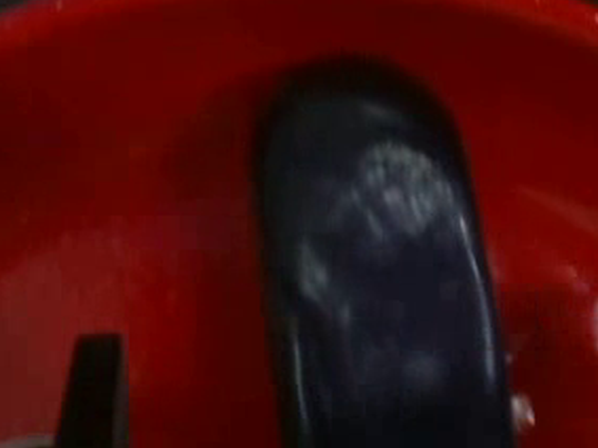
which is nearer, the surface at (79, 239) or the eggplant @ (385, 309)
eggplant @ (385, 309)
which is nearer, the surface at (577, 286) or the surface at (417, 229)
surface at (417, 229)
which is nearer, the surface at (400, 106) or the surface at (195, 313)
surface at (400, 106)
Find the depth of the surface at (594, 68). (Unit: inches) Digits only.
8.0
